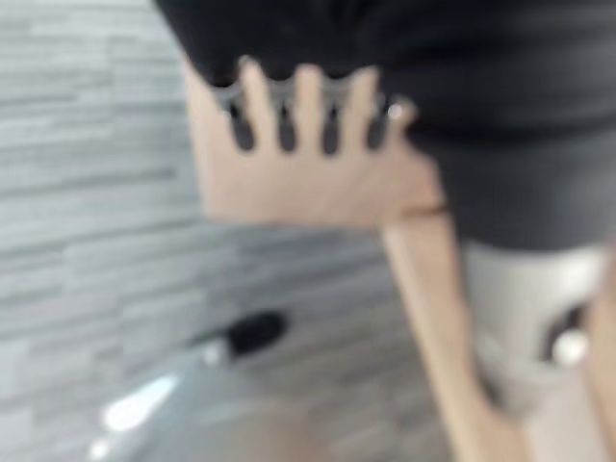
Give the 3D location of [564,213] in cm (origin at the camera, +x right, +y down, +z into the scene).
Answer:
(7.3, -1.0, 8.8)

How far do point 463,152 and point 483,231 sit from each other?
0.035 meters

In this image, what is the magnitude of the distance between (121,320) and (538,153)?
0.671 meters

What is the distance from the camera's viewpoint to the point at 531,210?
0.090m

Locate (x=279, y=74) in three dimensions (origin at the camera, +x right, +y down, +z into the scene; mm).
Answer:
(-15, -76, 131)

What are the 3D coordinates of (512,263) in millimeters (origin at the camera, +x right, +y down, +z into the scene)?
(73, 6, 111)

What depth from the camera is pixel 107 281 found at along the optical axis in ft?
1.895

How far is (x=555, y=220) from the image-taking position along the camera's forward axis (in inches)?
3.56

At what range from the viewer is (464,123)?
80mm

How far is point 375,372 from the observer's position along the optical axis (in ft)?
2.232

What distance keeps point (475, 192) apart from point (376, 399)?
69.1 centimetres

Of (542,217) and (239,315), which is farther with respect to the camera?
(239,315)

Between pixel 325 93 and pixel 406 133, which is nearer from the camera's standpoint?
pixel 406 133

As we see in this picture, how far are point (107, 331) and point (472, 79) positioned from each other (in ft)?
2.233

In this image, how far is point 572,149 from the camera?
0.074m

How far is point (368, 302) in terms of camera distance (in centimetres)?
68.7

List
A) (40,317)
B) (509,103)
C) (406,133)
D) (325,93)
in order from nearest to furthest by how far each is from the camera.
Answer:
(509,103)
(406,133)
(325,93)
(40,317)

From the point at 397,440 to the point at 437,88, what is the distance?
79.2 centimetres

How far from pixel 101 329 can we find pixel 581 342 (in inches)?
26.79

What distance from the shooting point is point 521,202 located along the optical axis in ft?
0.288

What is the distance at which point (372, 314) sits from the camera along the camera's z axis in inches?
27.09

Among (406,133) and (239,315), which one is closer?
(406,133)

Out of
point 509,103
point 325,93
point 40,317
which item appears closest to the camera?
point 509,103
